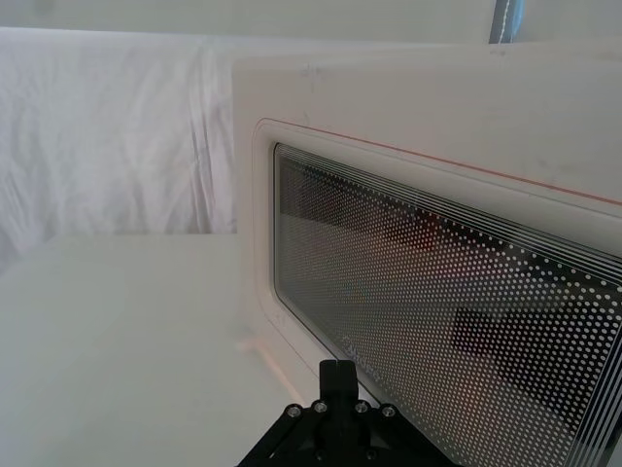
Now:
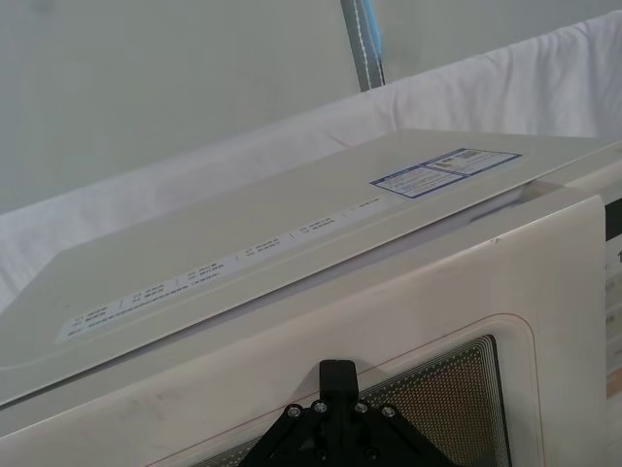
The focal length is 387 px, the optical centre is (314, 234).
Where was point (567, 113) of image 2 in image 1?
out of view
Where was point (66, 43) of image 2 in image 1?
out of view
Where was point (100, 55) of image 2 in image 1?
out of view
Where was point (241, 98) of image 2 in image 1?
[388, 31]
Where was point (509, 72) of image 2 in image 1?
out of view
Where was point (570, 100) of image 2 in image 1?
out of view
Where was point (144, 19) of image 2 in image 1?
out of view
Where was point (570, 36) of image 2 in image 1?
out of view
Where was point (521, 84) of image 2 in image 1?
out of view
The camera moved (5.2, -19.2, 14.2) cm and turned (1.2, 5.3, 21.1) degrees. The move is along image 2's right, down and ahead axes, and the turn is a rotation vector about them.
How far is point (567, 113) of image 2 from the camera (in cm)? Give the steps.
Match in image 1: out of view, so can't triangulate
Estimated depth ≈ 63.1 cm
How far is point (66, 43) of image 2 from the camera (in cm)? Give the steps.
Match in image 1: out of view, so can't triangulate
Estimated depth ≈ 62.7 cm
